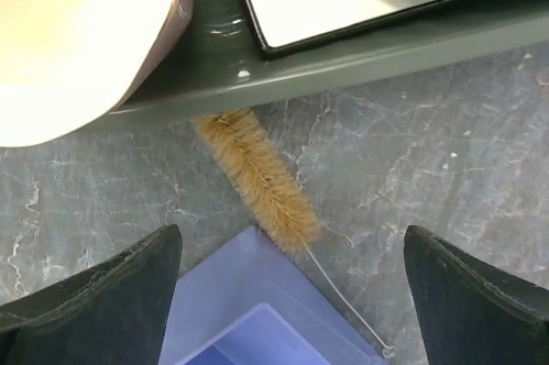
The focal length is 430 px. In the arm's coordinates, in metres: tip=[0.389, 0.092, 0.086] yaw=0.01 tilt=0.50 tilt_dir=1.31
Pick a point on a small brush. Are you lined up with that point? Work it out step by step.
Small brush: at (260, 175)
Going straight down, the gripper lands at: (272, 179)
Offset right in the image ≈ -0.006 m
Offset up in the image ≈ 0.003 m
Image right, in the arm's axes = (cos(yaw), sin(yaw)) = (cos(0.01), sin(0.01)) = (1.000, 0.010)
Image up, in the arm's axes = (-sin(yaw), cos(yaw)) = (-0.010, 1.000)
Move = offset right * image right + offset up * image up = -0.006 * (1.000, 0.010) + 0.003 * (-0.010, 1.000) = (-0.006, 0.003) m
Goal = tip + move = (0.389, 0.092) + (-0.006, 0.003) = (0.383, 0.095) m
Length of the move = sqrt((-0.006)^2 + 0.003^2) = 0.007 m
Lined up (within 0.02 m)? 0.007 < 0.02, so yes
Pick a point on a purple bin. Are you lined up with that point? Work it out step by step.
Purple bin: at (242, 358)
Going straight down, the gripper lands at: (272, 179)
Offset right in the image ≈ -0.020 m
Offset up in the image ≈ -0.122 m
Image right, in the arm's axes = (cos(yaw), sin(yaw)) = (cos(0.01), sin(0.01)) = (1.000, 0.010)
Image up, in the arm's axes = (-sin(yaw), cos(yaw)) = (-0.010, 1.000)
Move = offset right * image right + offset up * image up = -0.020 * (1.000, 0.010) + (-0.122) * (-0.010, 1.000) = (-0.019, -0.122) m
Goal = tip + move = (0.389, 0.092) + (-0.019, -0.122) = (0.370, -0.030) m
Length of the move = sqrt((-0.019)^2 + (-0.122)^2) = 0.123 m
Lined up (within 0.02 m)? 0.123 >= 0.02, so no
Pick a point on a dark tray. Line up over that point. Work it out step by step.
Dark tray: at (385, 39)
Going straight down, the gripper lands at: (272, 179)
Offset right in the image ≈ 0.039 m
Offset up in the image ≈ 0.065 m
Image right, in the arm's axes = (cos(yaw), sin(yaw)) = (cos(0.01), sin(0.01)) = (1.000, 0.010)
Image up, in the arm's axes = (-sin(yaw), cos(yaw)) = (-0.010, 1.000)
Move = offset right * image right + offset up * image up = 0.039 * (1.000, 0.010) + 0.065 * (-0.010, 1.000) = (0.038, 0.065) m
Goal = tip + move = (0.389, 0.092) + (0.038, 0.065) = (0.427, 0.157) m
Length of the move = sqrt(0.038^2 + 0.065^2) = 0.075 m
Lined up to begin with (within 0.02 m)? 0.075 >= 0.02, so no
